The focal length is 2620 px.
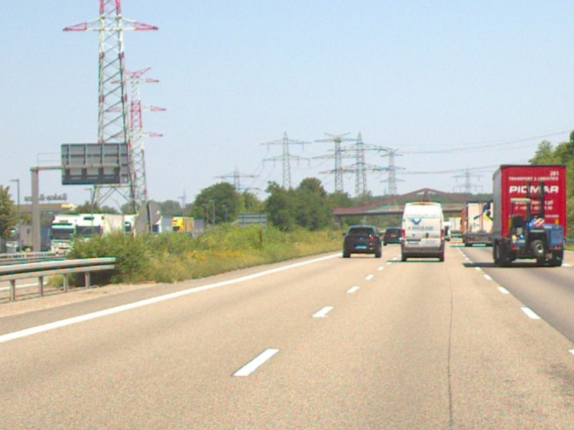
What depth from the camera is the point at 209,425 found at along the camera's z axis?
67.3 feet

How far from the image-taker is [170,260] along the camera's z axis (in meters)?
73.3

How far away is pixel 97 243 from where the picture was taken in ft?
235

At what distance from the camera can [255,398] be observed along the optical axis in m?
24.0

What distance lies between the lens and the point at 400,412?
21968mm

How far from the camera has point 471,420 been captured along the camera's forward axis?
21.0 metres

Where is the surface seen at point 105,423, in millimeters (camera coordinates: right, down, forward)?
(-1419, 1621, 20543)

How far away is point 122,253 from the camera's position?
234 ft

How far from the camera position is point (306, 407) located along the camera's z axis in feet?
74.4

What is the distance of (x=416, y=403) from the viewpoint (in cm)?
2312

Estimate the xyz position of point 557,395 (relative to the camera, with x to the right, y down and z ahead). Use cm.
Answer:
(253, 168, 2442)
